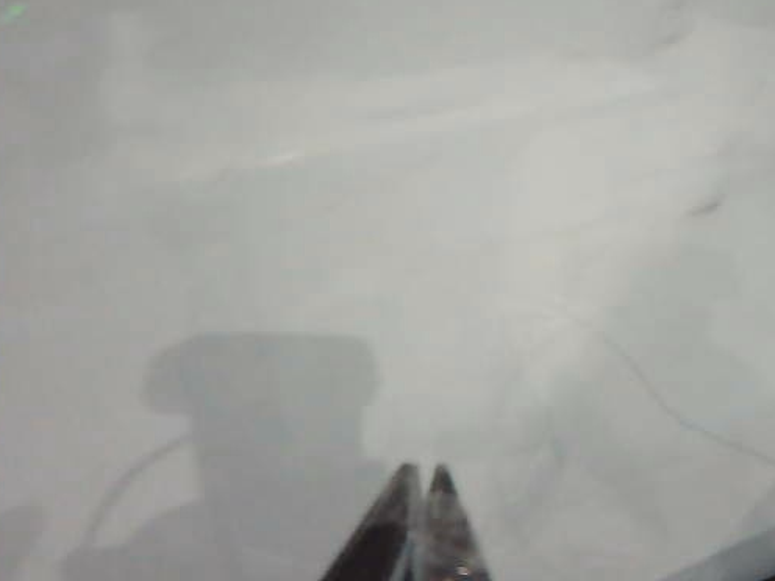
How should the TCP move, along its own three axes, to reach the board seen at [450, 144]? 8 millimetres left / 27 millimetres down / 175 millimetres forward
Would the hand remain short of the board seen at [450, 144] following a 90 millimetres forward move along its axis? Yep
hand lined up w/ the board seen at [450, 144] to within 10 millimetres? Nope
